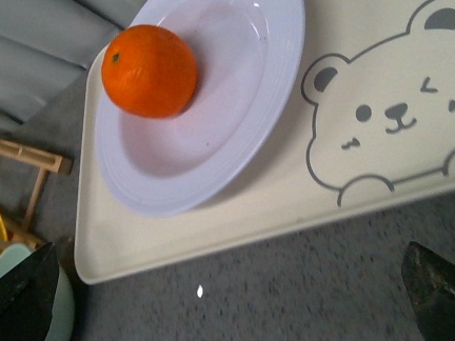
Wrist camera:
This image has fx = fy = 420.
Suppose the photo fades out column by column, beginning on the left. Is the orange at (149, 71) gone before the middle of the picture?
yes
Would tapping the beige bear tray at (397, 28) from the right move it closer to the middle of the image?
yes
